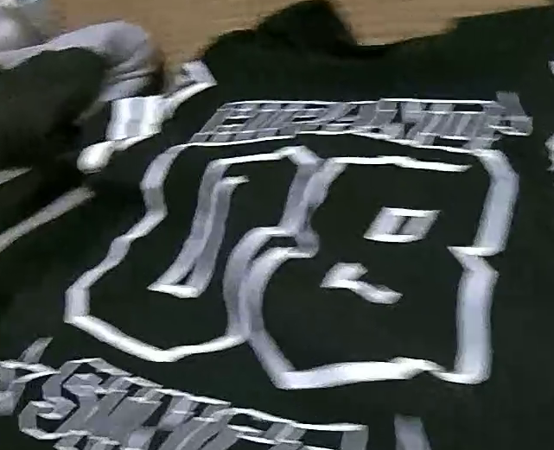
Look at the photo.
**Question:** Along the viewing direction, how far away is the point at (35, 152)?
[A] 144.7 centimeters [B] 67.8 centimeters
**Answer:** [B]

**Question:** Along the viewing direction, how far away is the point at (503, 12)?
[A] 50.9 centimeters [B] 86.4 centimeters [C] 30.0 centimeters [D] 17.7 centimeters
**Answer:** [A]

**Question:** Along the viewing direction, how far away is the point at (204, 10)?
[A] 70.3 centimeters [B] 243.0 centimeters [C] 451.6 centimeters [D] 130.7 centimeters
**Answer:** [A]

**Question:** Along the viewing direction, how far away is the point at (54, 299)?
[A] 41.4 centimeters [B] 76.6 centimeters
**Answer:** [A]

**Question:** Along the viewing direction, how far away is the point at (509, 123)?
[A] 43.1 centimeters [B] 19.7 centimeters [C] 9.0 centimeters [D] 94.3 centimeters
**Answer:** [A]

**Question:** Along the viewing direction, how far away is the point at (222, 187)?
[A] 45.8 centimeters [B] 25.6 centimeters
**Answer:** [A]

